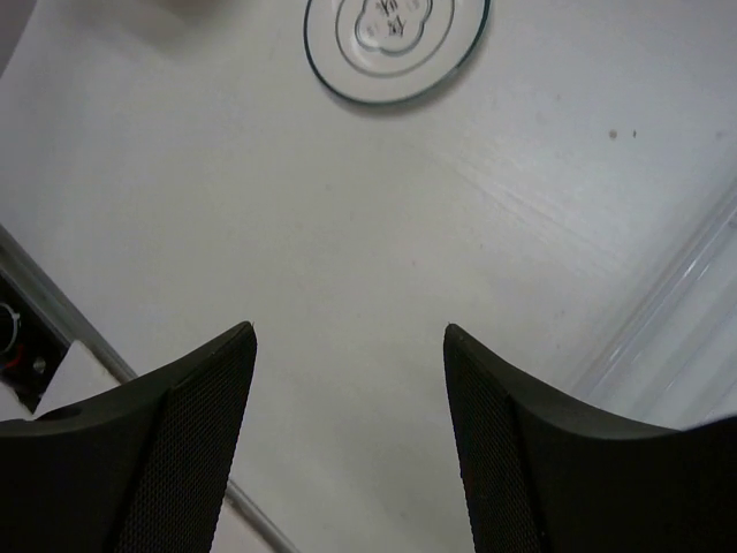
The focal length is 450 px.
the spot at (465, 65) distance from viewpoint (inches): 16.1
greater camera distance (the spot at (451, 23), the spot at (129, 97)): spot at (129, 97)
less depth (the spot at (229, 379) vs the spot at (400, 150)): spot at (229, 379)
